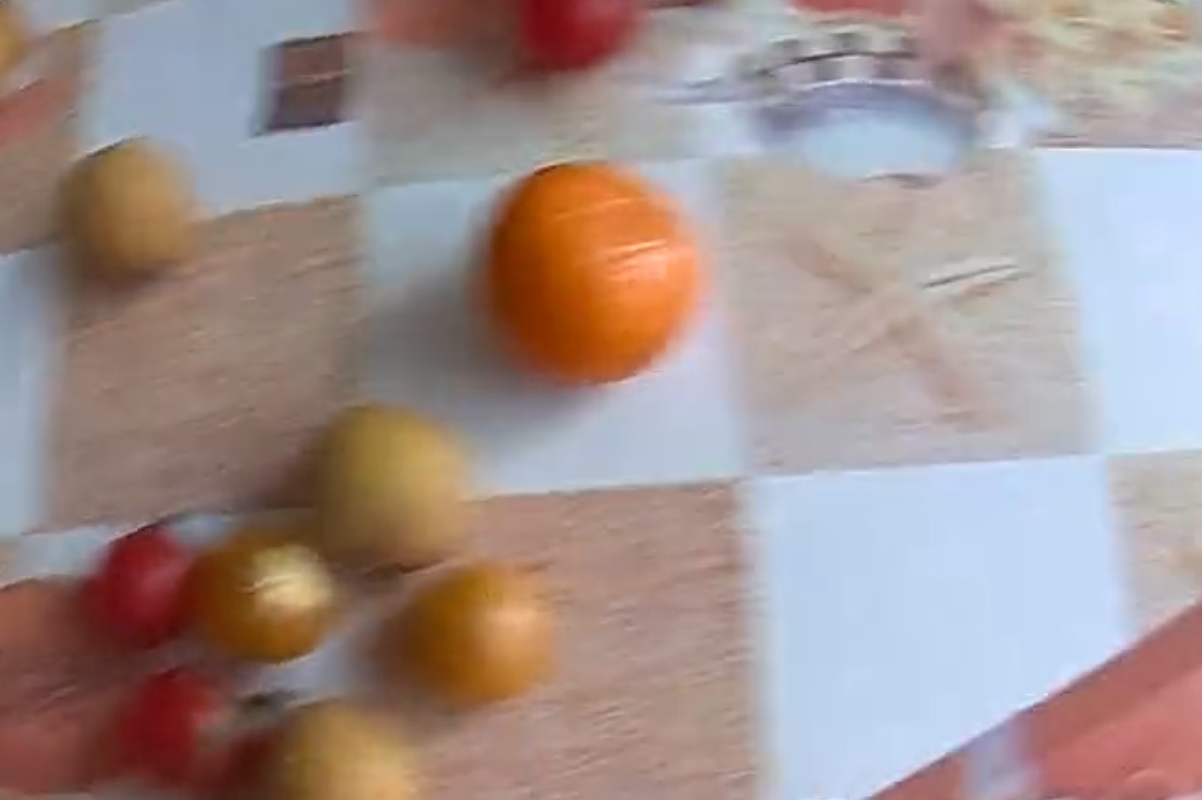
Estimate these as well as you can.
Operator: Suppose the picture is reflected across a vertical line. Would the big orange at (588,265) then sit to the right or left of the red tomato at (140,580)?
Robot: left
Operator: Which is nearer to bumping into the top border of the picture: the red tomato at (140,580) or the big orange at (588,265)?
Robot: the big orange
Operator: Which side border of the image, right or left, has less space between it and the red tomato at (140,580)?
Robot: left
